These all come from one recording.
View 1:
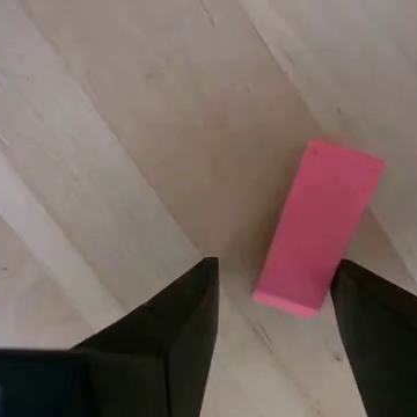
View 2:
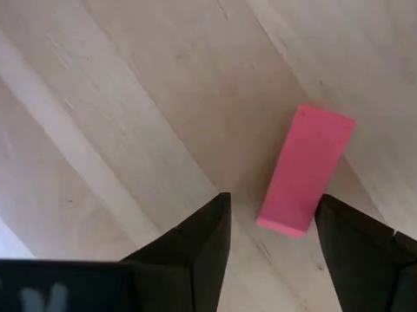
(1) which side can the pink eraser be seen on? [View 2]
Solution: right
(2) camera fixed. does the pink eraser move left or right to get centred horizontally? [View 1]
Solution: left
